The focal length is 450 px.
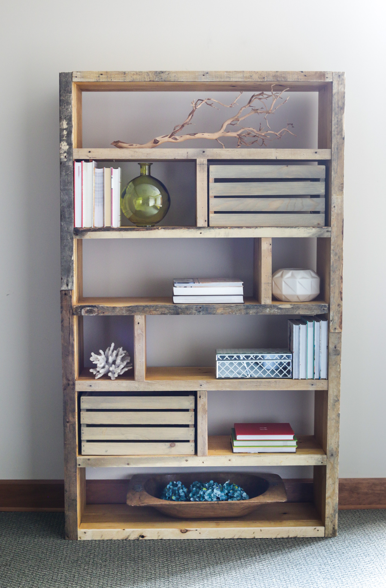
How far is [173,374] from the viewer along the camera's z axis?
200 centimetres

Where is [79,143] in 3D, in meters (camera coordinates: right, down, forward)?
(-0.49, -0.64, 1.94)

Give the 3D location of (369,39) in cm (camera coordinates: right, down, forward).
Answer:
(80, -115, 205)

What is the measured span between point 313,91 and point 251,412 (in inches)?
59.0

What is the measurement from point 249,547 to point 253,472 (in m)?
0.37

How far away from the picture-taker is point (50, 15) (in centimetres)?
203

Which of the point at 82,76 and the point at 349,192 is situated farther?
the point at 349,192

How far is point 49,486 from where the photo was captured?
2.16 m

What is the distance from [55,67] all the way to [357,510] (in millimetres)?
2485

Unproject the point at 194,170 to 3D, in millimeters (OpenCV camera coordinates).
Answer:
(9, -567, 2082)

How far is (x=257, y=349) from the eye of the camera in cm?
201

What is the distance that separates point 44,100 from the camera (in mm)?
2053

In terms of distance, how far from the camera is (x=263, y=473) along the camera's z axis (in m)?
2.16

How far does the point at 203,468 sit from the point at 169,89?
1742 millimetres

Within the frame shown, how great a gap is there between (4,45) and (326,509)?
247 cm

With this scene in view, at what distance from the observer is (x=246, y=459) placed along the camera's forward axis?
1900 mm

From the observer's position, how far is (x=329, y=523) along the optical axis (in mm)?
1926

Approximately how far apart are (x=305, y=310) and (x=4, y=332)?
139cm

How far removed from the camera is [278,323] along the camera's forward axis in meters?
2.17
